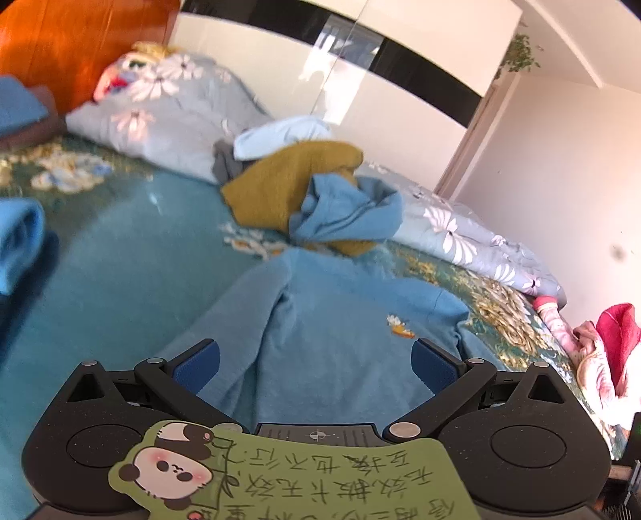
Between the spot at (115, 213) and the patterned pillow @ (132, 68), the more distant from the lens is the patterned pillow @ (132, 68).
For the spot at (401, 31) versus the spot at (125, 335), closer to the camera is the spot at (125, 335).
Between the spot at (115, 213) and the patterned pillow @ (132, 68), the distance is 798 mm.
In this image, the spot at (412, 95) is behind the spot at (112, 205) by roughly 1241 mm.
